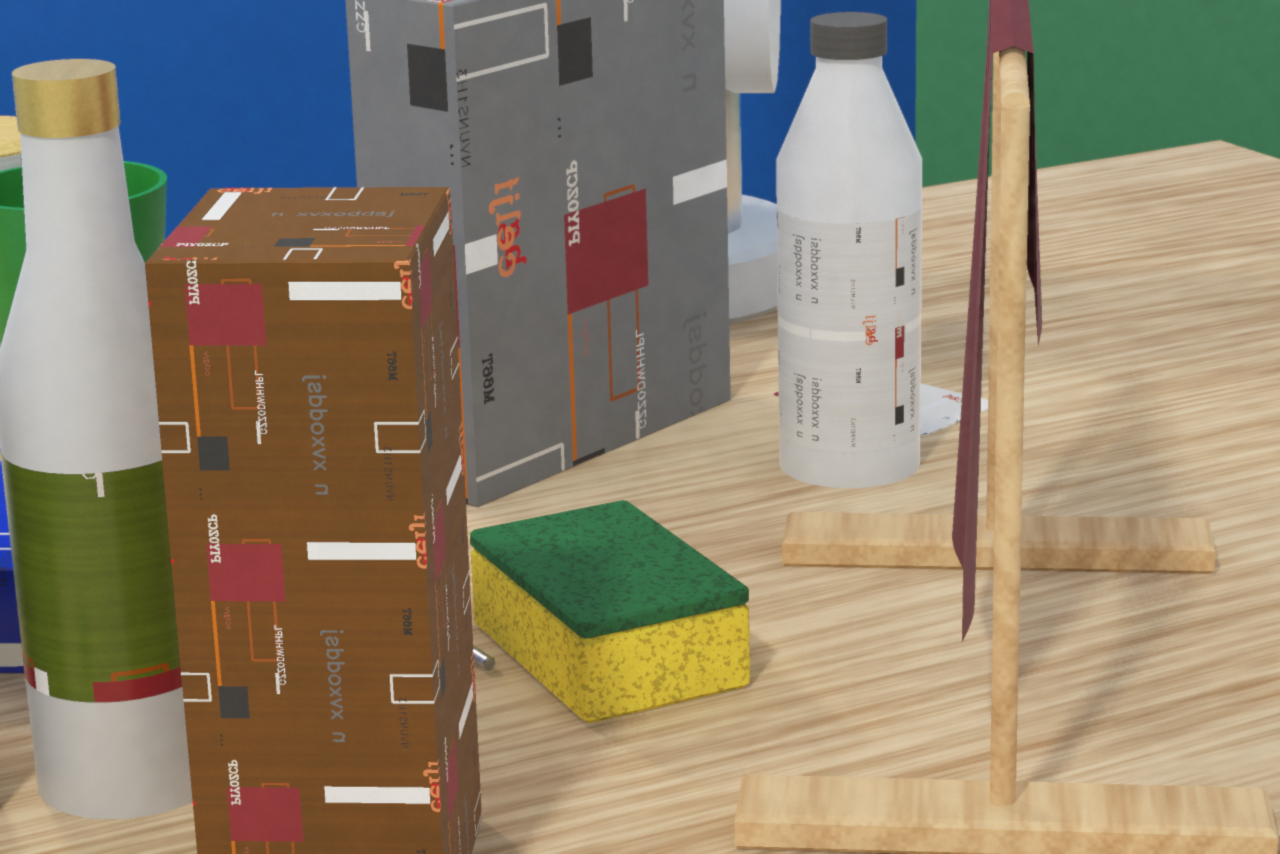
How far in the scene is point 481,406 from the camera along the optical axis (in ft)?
3.632

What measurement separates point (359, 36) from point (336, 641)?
0.388 meters

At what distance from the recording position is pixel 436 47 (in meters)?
1.062

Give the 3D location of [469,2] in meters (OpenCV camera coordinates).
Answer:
(-0.065, -0.161, 1.057)

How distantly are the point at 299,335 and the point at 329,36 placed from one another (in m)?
1.071

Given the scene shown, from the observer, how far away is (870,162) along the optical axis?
1086 millimetres

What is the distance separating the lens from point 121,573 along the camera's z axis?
84.4 cm

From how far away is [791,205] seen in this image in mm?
1102

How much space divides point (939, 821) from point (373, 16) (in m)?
0.419

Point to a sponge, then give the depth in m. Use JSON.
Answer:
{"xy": [610, 609], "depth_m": 0.923}

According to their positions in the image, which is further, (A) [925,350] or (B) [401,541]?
(A) [925,350]

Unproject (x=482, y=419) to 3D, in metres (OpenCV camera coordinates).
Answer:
(-0.063, -0.003, 1.109)

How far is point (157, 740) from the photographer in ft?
2.840

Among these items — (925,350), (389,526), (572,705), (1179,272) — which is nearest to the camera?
(389,526)

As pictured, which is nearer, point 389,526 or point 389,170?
point 389,526

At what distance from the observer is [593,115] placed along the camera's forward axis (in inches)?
44.28

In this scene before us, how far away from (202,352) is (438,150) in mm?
351

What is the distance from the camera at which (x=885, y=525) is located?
1056mm
